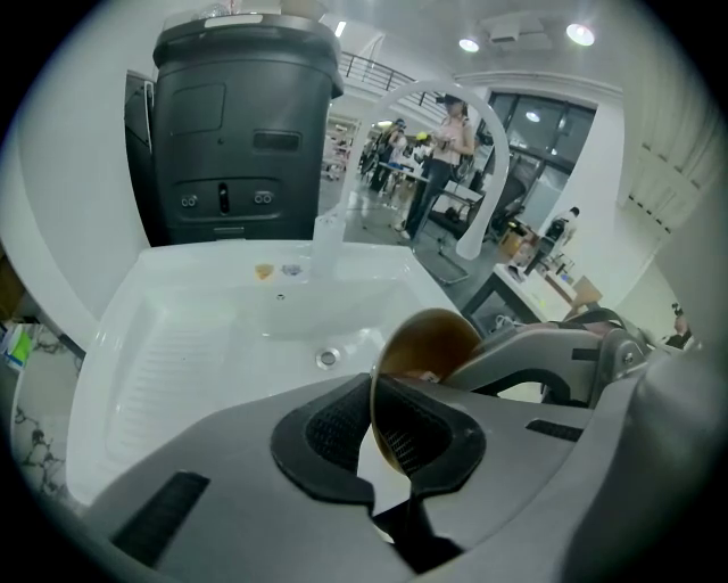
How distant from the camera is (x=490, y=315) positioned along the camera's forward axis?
993mm

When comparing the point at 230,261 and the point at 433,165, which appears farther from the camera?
the point at 433,165

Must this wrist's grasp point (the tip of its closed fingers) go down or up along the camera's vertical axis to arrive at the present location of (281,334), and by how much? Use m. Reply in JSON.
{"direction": "down", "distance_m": 0.049}

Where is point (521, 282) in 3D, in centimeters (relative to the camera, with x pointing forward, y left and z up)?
(71.2, -77.3, 3.8)

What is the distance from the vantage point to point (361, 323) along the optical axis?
1.470ft

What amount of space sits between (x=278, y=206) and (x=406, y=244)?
5.008 ft

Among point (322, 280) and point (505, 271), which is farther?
point (505, 271)

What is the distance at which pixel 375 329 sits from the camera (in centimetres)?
46.5

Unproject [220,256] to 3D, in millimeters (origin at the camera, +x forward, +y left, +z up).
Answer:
(288, 304, 69)

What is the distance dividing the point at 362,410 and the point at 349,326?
1.142ft

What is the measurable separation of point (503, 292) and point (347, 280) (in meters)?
0.82

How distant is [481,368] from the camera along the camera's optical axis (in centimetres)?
8.7

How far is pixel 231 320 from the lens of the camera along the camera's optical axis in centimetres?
29.8

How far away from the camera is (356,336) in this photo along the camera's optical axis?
446 millimetres

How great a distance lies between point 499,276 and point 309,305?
877 mm

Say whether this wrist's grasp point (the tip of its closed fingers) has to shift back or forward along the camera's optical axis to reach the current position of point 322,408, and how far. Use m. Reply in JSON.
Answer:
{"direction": "back", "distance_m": 0.045}

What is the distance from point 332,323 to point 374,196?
2968 mm

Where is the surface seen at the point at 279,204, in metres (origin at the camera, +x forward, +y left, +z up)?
(0.455, 0.268, 0.258)

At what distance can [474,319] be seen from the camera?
3.207ft

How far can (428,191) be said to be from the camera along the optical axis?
144.7 centimetres

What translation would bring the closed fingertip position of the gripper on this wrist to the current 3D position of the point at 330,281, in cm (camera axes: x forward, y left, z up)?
(25.1, 8.9, 7.2)

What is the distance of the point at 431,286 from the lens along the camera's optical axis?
417 mm

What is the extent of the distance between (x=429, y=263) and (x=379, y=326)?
1386 millimetres

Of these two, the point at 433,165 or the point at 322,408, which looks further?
the point at 433,165

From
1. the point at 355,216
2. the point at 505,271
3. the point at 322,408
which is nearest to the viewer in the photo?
the point at 322,408

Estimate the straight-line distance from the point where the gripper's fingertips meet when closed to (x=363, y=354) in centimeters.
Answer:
33.3

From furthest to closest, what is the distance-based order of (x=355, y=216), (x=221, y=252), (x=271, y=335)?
(x=355, y=216)
(x=271, y=335)
(x=221, y=252)
